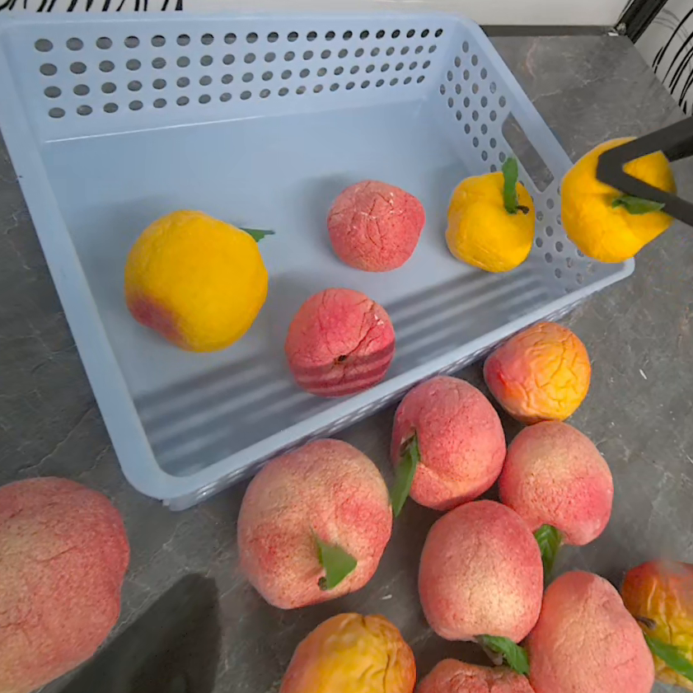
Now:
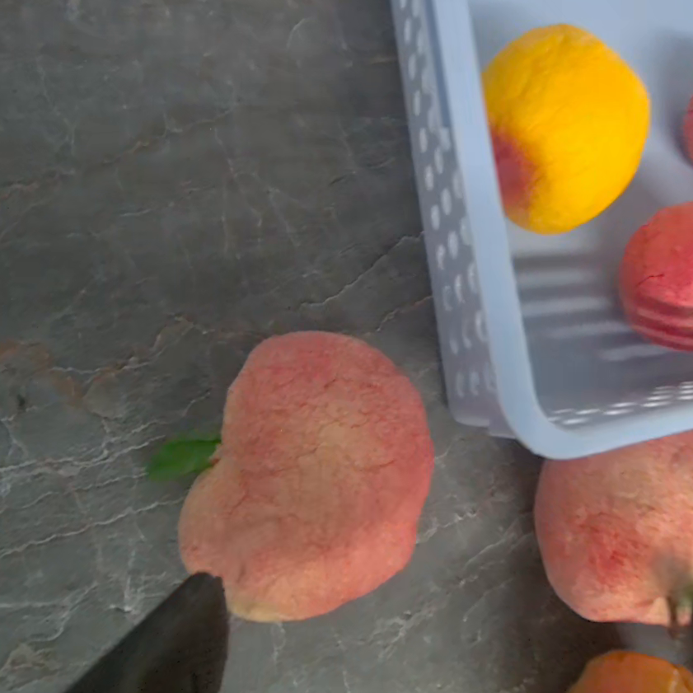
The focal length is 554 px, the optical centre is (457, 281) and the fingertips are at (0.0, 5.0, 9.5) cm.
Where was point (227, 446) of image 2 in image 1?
out of view
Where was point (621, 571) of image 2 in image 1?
[277, 558]
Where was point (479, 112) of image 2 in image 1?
[90, 294]
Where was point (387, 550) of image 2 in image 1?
[85, 610]
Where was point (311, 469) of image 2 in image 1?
[0, 573]
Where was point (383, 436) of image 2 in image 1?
[61, 532]
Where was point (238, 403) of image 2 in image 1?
out of view
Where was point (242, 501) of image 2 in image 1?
out of view
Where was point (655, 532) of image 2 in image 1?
[289, 522]
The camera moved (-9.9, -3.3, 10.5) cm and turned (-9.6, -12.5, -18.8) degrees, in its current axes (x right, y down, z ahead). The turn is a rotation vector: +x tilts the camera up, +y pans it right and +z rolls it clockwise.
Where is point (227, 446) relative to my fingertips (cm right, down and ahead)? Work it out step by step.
Match in image 1: out of view, so can't triangulate
Estimated depth: about 14.8 cm
Right of the camera: about -6.1 cm
Down from the camera: about 4.1 cm
From the fingertips = (right, down, depth) - fingertips = (-6.1, 4.1, 14.8) - (0.0, 5.0, 9.5) = (-6.1, -0.9, 5.3) cm
Would the fingertips close on that exact spot? no
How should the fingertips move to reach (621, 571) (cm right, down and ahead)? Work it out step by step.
Match in image 1: (277, 558)
Lens distortion: small
With the camera's turn undone = (277, 558) rotated by (9.6, 12.5, 18.8) degrees = (353, 395)
Shift in x = 353 - 621 = -268 px
Pixels from centre = 353 - 457 = -104 px
Depth = (focal length * move right - pixels from centre * move ahead) / shift = (554 * (-9.9) - (-104) * 10.5) / (-268) = (-5484.6 - (-1092)) / (-268) = -4392.6 / (-268) = 16.4 cm
Right of the camera: about 4.9 cm
Down from the camera: about 8.0 cm
From the fingertips = (right, down, depth) - fingertips = (4.9, 8.0, 16.4) - (0.0, 5.0, 9.5) = (4.9, 3.0, 6.9) cm
Would the fingertips close on that exact spot? no
